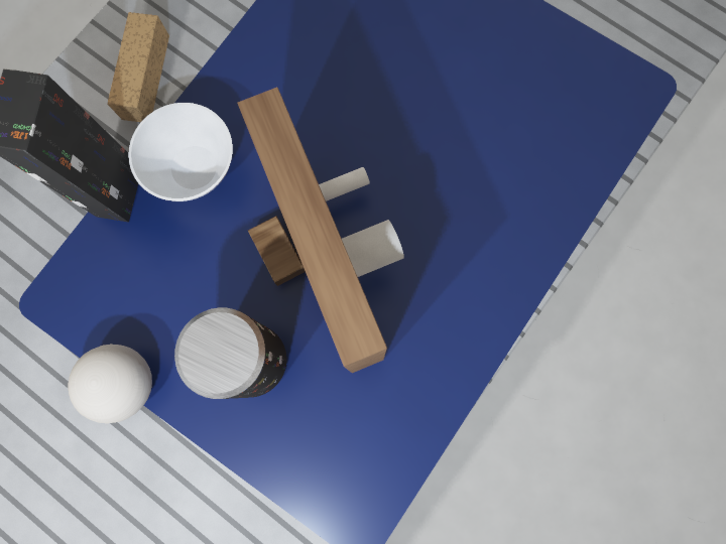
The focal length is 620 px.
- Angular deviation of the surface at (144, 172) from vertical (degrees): 25
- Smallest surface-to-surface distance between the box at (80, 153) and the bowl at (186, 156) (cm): 0.4
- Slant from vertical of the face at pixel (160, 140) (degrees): 31
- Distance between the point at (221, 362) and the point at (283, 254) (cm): 14.7
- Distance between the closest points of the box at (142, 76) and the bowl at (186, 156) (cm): 2.1
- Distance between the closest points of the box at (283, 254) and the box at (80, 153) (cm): 11.8
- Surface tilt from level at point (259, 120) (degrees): 0
